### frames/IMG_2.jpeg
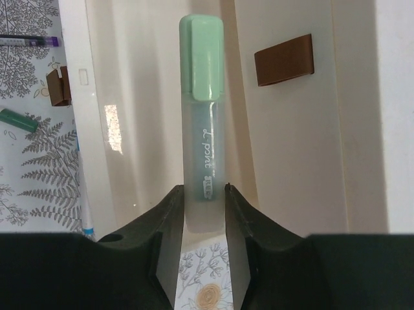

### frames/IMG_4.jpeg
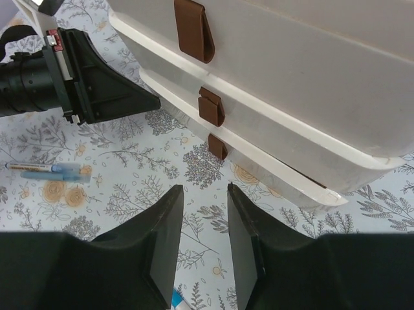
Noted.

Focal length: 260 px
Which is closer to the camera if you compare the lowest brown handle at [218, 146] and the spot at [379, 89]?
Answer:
spot at [379, 89]
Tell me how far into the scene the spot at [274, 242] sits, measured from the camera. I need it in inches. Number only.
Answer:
2.6
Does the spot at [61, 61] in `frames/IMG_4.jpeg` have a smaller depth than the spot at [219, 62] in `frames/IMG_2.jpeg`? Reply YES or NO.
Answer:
NO
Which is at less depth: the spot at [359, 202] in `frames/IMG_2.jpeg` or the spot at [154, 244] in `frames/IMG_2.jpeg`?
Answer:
spot at [154, 244] in `frames/IMG_2.jpeg`
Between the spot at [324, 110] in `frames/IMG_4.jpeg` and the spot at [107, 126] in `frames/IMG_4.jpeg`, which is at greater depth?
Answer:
spot at [107, 126] in `frames/IMG_4.jpeg`
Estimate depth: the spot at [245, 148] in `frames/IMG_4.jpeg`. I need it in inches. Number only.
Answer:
9.5
